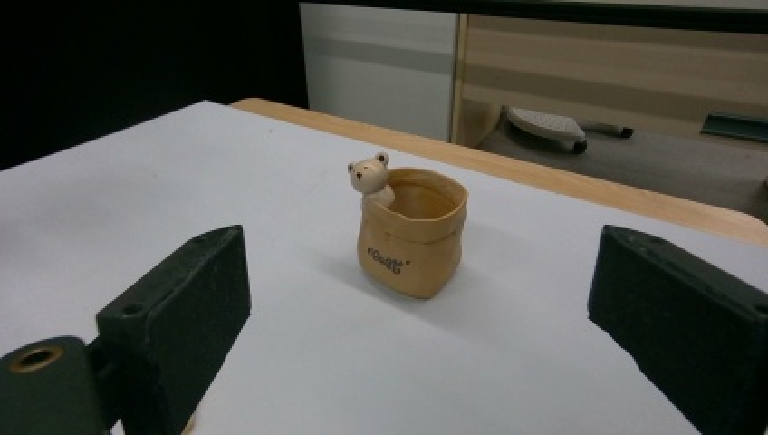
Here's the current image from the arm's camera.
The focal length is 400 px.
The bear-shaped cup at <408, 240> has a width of 7.4 centimetres.
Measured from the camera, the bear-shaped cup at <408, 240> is 27.3 centimetres away.
